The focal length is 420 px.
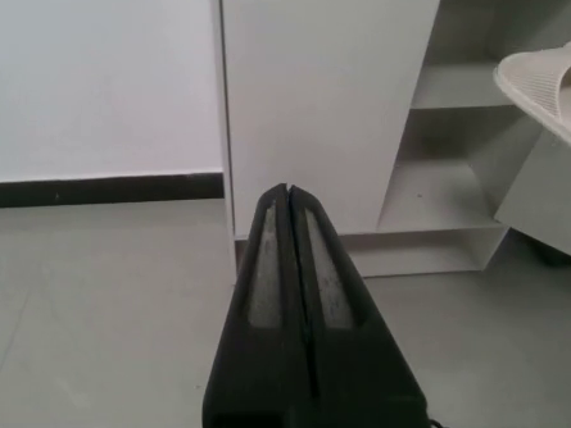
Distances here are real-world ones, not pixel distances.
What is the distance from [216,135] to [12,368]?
621 mm

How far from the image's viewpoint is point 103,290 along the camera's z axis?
855 mm

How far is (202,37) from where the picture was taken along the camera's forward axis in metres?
0.791

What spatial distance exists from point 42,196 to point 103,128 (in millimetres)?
253

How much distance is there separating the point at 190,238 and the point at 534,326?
0.760 meters

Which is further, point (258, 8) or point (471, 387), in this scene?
point (471, 387)

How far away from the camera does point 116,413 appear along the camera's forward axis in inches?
27.29

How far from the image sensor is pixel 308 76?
0.574 m

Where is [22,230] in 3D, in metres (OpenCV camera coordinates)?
(-0.632, 0.038, 0.946)

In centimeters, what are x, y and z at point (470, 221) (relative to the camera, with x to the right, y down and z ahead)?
(36.3, 1.4, 85.0)

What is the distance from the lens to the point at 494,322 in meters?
0.888

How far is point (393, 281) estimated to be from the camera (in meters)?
0.941

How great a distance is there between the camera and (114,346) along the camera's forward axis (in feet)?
2.541

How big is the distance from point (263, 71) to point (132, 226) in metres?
0.585

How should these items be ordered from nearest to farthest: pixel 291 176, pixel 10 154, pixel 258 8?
pixel 258 8 → pixel 291 176 → pixel 10 154

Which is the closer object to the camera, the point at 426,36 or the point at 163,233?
the point at 426,36

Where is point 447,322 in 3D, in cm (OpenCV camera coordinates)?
(33.0, 22.4, 87.9)

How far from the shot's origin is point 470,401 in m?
0.773

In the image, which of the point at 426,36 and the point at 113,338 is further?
the point at 113,338

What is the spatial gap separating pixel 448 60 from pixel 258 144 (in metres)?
0.430

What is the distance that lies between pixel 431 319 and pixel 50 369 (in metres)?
0.754

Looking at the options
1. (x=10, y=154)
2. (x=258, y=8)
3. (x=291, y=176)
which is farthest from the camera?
(x=10, y=154)

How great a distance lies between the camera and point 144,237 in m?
0.958
